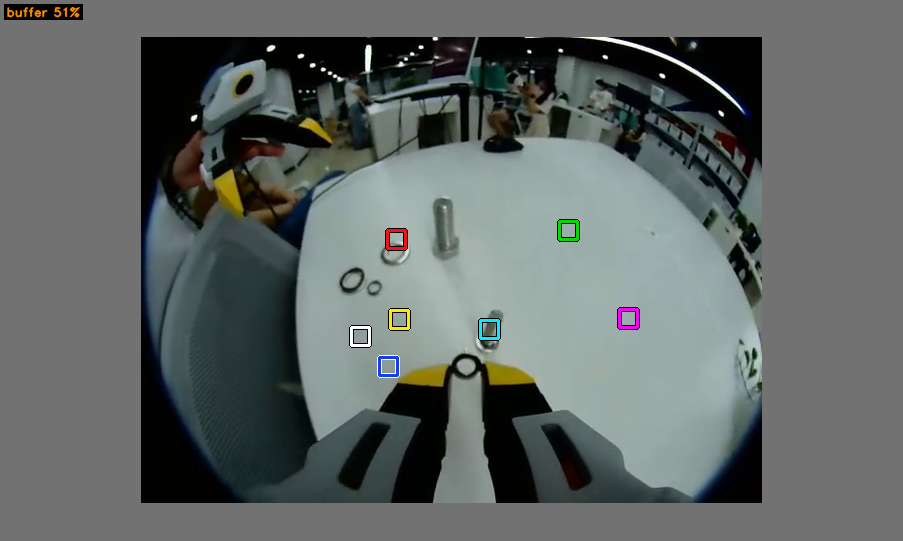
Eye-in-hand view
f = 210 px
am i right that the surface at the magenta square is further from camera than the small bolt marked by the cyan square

yes

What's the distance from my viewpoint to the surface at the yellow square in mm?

191 mm

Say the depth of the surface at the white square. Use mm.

179 mm

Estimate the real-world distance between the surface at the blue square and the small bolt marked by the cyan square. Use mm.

97 mm

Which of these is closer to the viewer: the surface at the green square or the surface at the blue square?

the surface at the blue square

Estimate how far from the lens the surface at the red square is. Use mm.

256 mm

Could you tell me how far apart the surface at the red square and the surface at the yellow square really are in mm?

112 mm

